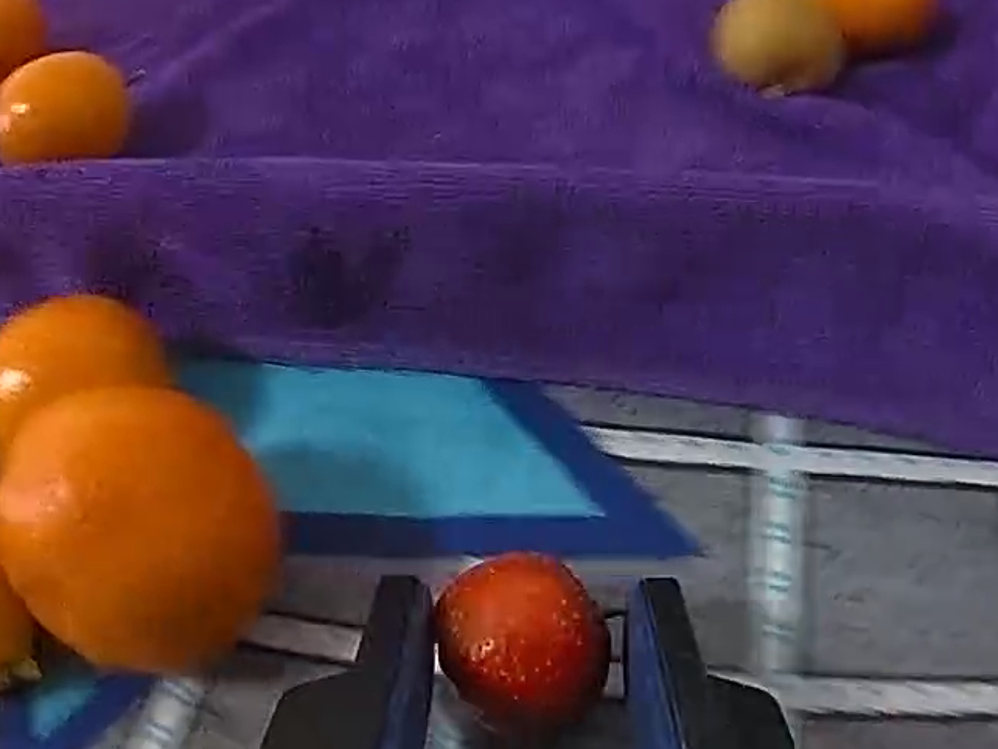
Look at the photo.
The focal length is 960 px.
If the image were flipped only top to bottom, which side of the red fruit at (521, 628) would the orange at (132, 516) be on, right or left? left
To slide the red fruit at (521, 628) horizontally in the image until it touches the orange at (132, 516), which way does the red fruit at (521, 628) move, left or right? left
